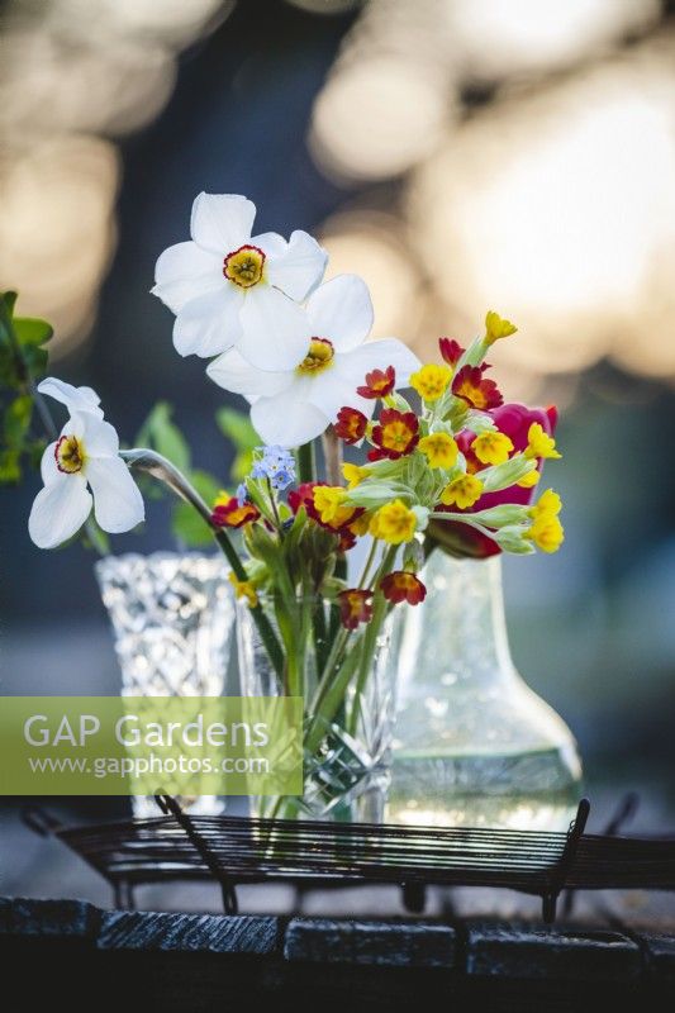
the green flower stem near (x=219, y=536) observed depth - 55.7cm.
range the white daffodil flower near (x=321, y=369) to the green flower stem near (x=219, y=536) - 6.6cm.
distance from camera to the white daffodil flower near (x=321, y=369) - 54.4cm.
